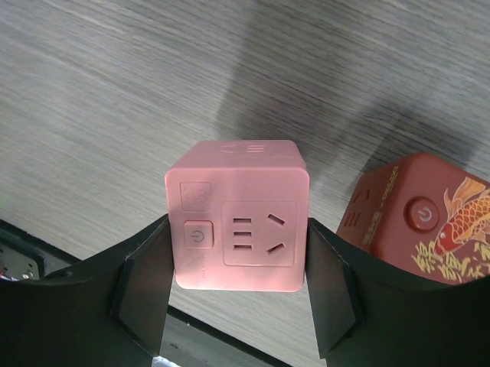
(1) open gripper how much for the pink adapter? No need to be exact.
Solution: 58 millimeters
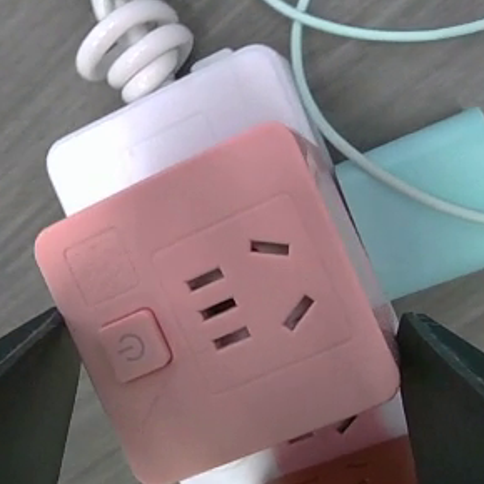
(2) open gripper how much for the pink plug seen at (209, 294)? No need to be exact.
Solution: 58 millimeters
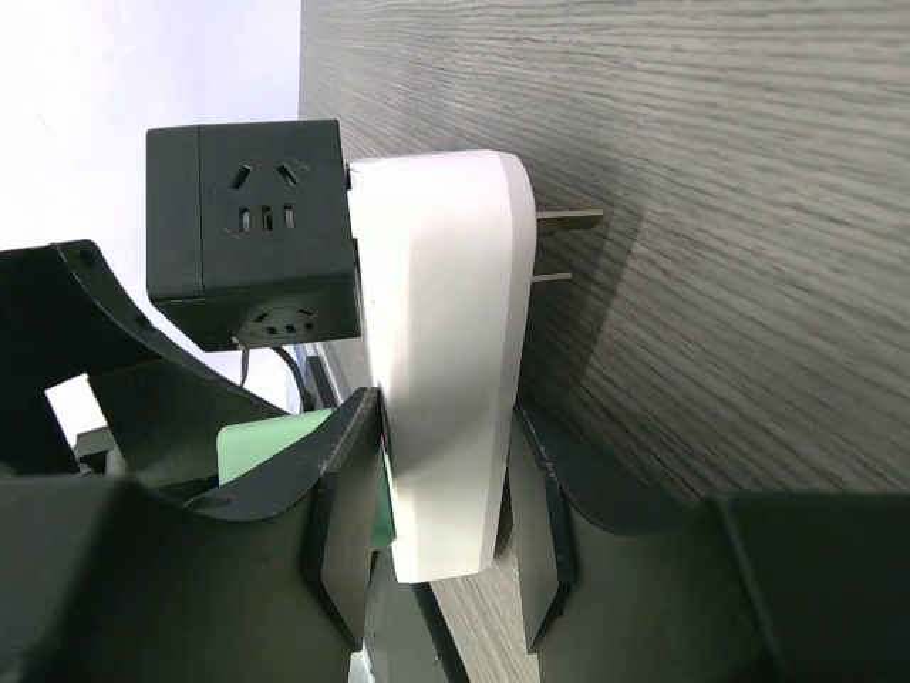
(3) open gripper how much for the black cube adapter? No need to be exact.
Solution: 57 millimeters
